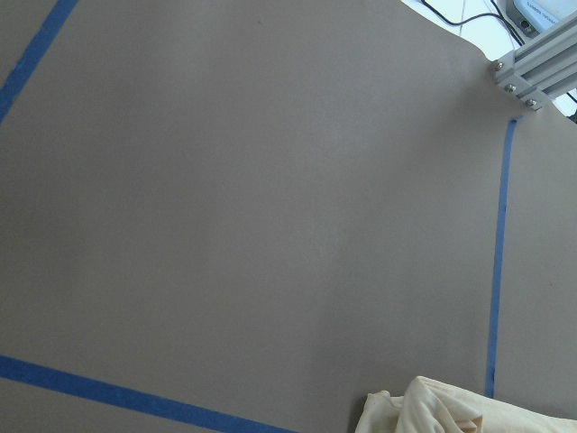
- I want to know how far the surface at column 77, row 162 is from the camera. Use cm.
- 25.3 cm.
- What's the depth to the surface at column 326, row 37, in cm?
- 36.2 cm.
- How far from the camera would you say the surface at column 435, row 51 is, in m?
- 0.419 m.
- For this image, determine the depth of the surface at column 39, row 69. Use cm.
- 25.6 cm.
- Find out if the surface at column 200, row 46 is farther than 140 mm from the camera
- Yes.
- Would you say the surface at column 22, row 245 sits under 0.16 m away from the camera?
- No.
